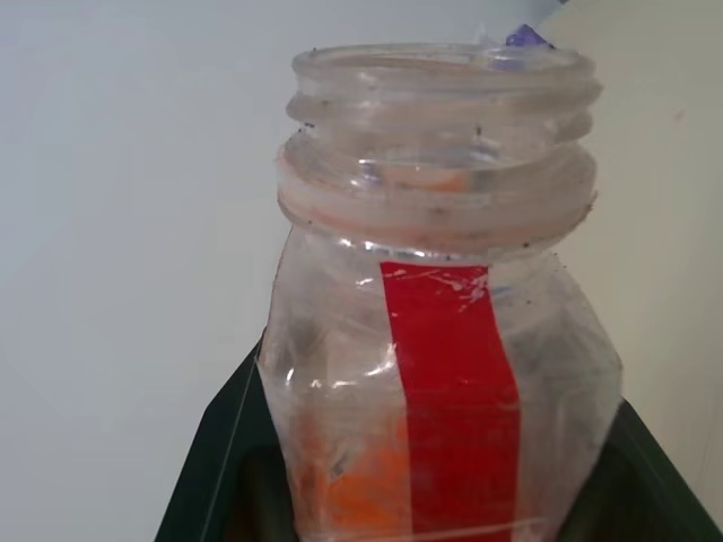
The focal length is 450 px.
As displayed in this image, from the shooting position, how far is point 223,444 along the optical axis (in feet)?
0.202

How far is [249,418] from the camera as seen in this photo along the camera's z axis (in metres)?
0.066

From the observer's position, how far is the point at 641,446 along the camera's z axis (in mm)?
70

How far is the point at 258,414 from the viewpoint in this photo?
6.7cm

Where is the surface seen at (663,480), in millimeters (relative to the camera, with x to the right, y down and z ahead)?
(43, 30, 64)

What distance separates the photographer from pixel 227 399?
0.237ft

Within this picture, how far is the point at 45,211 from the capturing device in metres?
0.464

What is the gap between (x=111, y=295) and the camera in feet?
1.607

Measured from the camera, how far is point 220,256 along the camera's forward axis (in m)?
0.527

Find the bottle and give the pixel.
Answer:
(442, 339)
